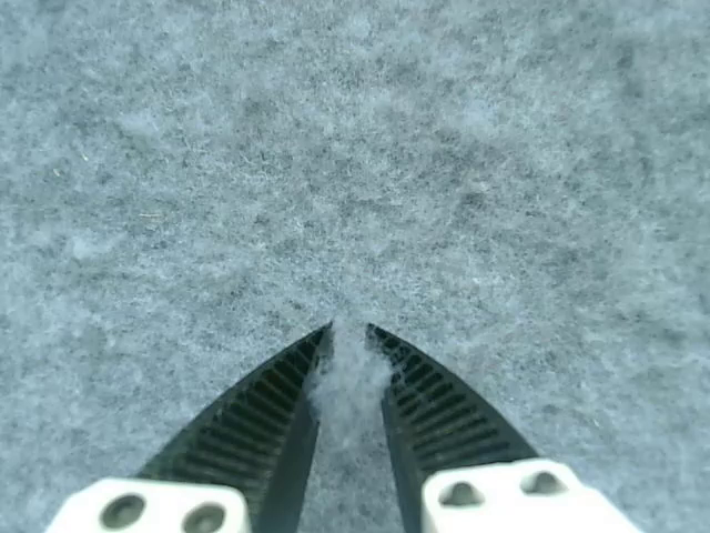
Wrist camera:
- Verify: the point at (x=404, y=392) has smaller depth from the camera than the point at (x=92, y=29). True or false?
- true
- How far back from the lens is the point at (x=621, y=405)? (in centimeters)
- About 12.8 cm.
- distance from camera to the point at (x=667, y=17)? (in centimeters)
- I'd estimate 13.5 cm.
- How long would a straight line from the point at (x=594, y=170) to the point at (x=92, y=29) be? (in centimeters)
- About 14.9 cm, straight-line.
